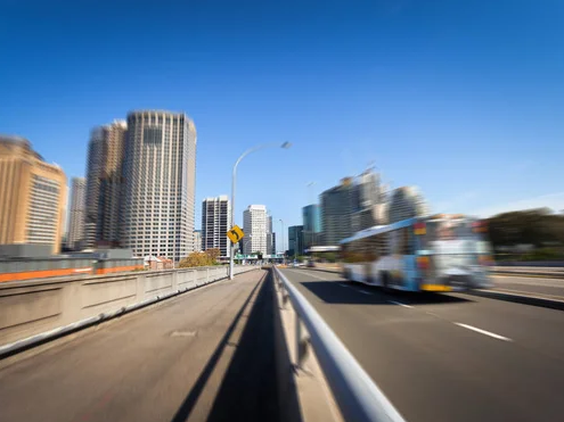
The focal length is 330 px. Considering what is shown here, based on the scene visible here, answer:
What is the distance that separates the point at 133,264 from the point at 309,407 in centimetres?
5103

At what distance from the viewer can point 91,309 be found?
8.72 m

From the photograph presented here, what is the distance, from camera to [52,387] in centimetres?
460

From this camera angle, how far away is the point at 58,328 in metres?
7.30

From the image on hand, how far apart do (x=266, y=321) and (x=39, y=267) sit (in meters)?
27.4

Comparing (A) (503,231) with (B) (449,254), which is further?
(A) (503,231)

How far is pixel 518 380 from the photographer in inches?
165

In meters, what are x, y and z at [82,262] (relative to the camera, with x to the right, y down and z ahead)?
(-23.70, 6.12, 40.44)

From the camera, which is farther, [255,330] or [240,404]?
[255,330]

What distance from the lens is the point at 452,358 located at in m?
5.25

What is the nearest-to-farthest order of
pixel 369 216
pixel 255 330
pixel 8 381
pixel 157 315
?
1. pixel 8 381
2. pixel 255 330
3. pixel 157 315
4. pixel 369 216

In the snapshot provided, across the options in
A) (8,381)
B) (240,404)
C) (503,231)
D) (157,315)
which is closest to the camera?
(240,404)

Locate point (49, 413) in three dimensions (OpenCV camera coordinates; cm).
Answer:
(-257, 225, 381)

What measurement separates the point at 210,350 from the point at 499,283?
1761 centimetres

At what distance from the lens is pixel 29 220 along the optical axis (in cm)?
7268

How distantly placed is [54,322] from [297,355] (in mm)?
6349

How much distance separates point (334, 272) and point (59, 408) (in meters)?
41.2

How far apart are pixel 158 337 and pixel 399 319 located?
6.05 metres

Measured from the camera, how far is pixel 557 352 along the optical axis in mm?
5303

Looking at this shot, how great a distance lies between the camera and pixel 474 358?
5180mm

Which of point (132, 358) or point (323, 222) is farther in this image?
point (323, 222)

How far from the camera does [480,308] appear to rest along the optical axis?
996 centimetres

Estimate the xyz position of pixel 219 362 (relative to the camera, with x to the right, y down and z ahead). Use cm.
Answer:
(-103, 253, 560)
